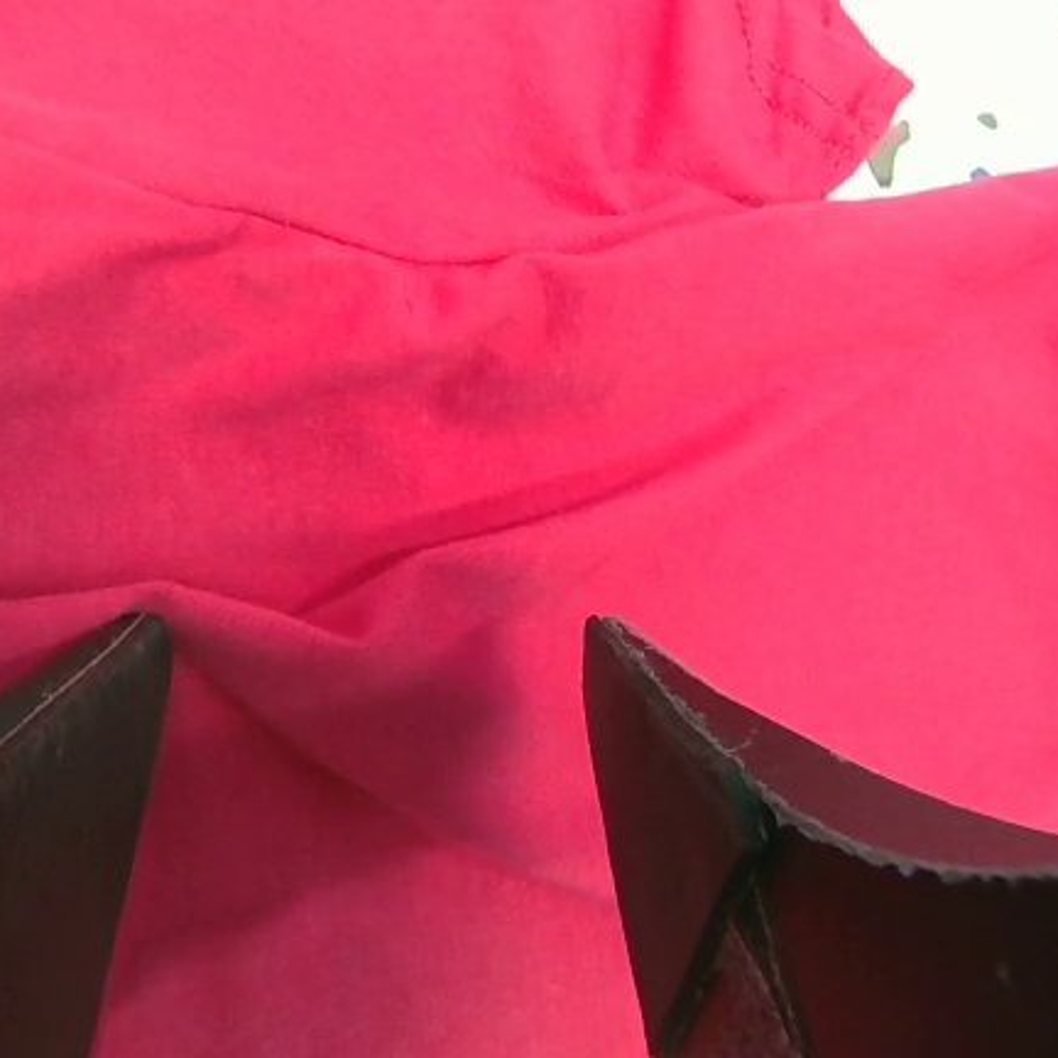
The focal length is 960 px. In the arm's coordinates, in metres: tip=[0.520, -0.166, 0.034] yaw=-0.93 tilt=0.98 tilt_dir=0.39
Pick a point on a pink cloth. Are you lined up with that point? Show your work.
Pink cloth: pixel (336, 275)
Spot straight below the gripper: (357, 632)
Gap right in the image ≈ -0.004 m
Gap up in the image ≈ 0.058 m
Image right, in the arm's axes = (cos(yaw), sin(yaw)) = (cos(-0.93), sin(-0.93)) = (0.598, -0.802)
Image up, in the arm's axes = (-sin(yaw), cos(yaw)) = (0.802, 0.598)
Move = gap right · image right + gap up · image up = -0.004 · (0.598, -0.802) + 0.058 · (0.802, 0.598) = (0.044, 0.038) m
Goal = tip + move = (0.520, -0.166) + (0.044, 0.038) = (0.564, -0.128) m
Distance to move = √(0.044² + 0.038²) = 0.058 m
Lined up (within 0.02 m)? 0.058 ≥ 0.02, so no
